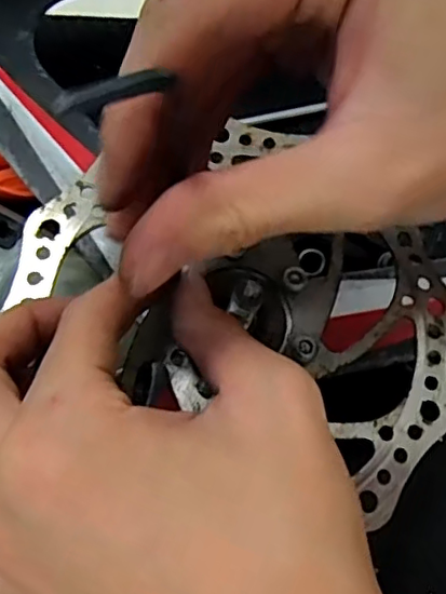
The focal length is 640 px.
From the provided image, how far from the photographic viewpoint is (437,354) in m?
0.224

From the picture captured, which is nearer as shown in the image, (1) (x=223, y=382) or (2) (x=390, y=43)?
(2) (x=390, y=43)

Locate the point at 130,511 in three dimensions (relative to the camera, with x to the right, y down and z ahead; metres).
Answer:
(-0.019, 0.043, 0.133)

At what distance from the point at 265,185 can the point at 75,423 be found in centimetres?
6.5

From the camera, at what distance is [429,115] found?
0.139 metres

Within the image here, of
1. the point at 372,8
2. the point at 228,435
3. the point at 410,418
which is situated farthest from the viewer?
the point at 410,418

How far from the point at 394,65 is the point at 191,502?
0.102 metres

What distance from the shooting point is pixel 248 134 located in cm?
24.2

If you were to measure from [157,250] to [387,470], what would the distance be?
0.391ft

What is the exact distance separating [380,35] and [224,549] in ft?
0.366

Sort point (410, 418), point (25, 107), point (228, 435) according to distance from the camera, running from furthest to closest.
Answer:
1. point (25, 107)
2. point (410, 418)
3. point (228, 435)

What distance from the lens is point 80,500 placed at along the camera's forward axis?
13.2 cm

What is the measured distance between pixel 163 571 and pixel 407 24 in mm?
123

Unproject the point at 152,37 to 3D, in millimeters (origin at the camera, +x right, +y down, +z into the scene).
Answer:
(-14, -53, 129)

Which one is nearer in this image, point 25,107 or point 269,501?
point 269,501

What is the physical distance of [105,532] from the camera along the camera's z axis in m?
0.133

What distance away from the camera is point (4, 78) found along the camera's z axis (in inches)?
10.78

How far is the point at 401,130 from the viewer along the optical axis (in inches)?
5.51

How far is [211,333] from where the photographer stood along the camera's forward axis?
18.5 cm

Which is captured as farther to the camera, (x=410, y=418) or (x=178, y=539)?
(x=410, y=418)

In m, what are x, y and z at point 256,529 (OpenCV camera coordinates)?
(0.007, 0.048, 0.136)

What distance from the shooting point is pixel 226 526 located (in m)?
0.135
